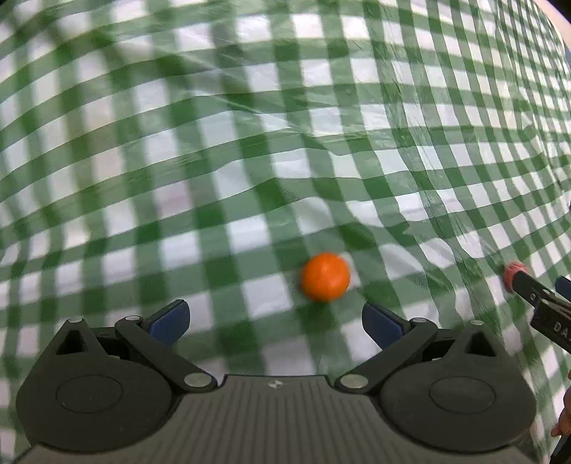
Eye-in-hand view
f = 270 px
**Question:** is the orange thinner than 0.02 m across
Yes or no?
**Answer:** no

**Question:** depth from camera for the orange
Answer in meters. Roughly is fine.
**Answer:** 0.18 m

